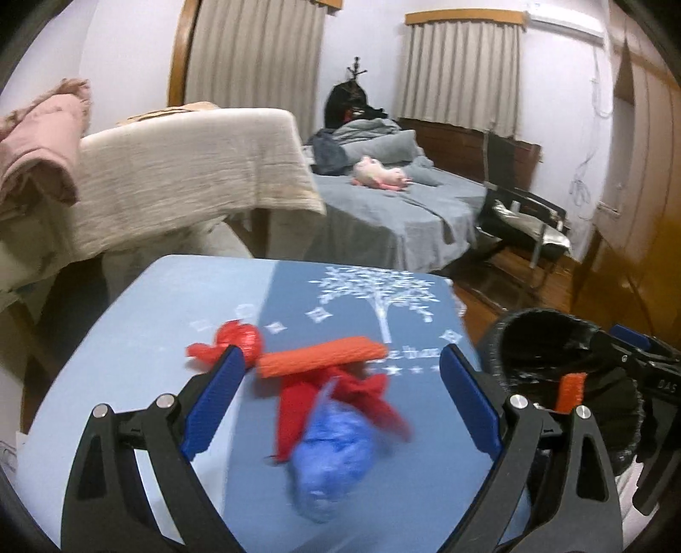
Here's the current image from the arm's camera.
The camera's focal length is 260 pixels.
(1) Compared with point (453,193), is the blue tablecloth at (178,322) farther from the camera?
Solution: No
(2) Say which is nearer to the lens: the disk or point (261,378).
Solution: No disk in view
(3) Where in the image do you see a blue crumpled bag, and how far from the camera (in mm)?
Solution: (332,460), 164 mm
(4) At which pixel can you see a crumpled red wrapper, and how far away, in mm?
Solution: (238,338), 260 mm
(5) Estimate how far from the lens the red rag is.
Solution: Roughly 222 mm
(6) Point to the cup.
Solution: Not found
